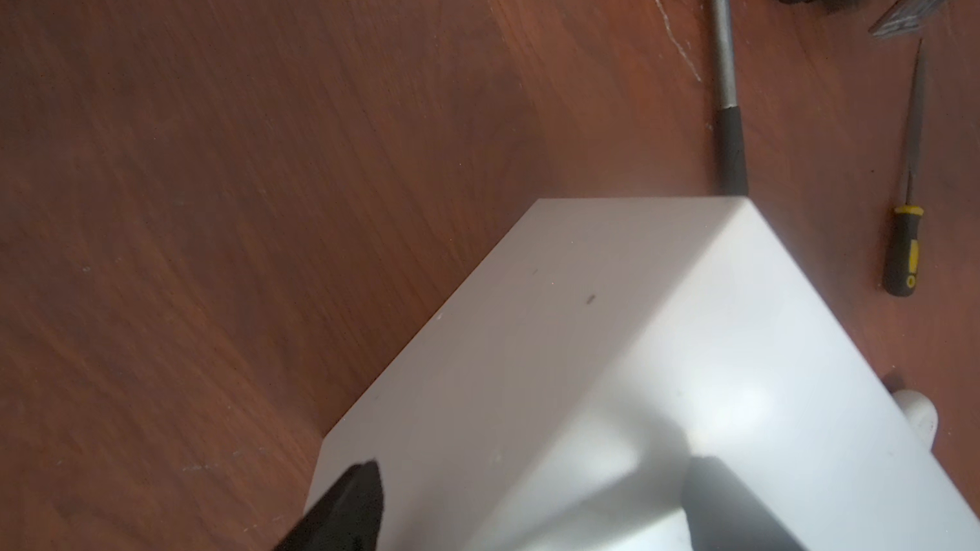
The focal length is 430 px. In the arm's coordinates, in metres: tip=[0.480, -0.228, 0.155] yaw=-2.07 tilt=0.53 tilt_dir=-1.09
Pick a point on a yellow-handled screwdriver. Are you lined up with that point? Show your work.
Yellow-handled screwdriver: pixel (906, 218)
Where the gripper would land: (539, 467)
Gap right in the picture ≈ 0.323 m
Gap up in the picture ≈ 0.044 m
Picture right, in the arm's axes = (cos(yaw), sin(yaw)) = (cos(-2.07), sin(-2.07)) = (-0.479, -0.878)
Picture up, in the arm's axes = (-sin(yaw), cos(yaw)) = (0.878, -0.479)
Move = gap right × picture right + gap up × picture up = 0.323 × (-0.479, -0.878) + 0.044 × (0.878, -0.479) = (-0.116, -0.305) m
Target = tip + move = (0.480, -0.228) + (-0.116, -0.305) = (0.364, -0.533) m
Distance to move = √((-0.116)² + (-0.305)²) = 0.326 m
Lined up (within 0.02 m)? 0.326 ≥ 0.02, so no
